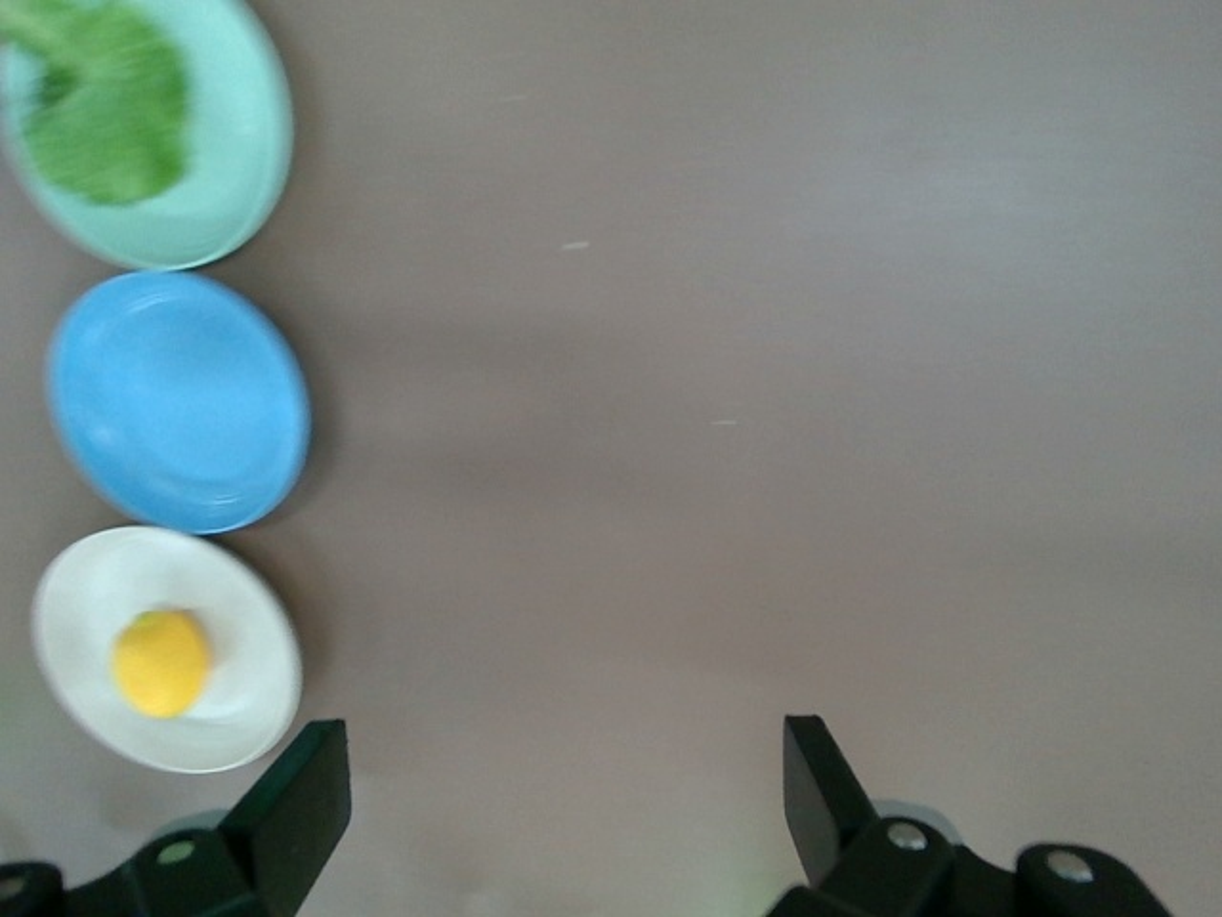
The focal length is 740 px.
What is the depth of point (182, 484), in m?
0.576
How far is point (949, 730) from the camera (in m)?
0.561
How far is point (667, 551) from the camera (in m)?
0.553
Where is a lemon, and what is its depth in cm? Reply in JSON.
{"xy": [163, 661], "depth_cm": 56.5}
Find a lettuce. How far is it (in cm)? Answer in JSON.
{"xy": [105, 86], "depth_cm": 47.9}
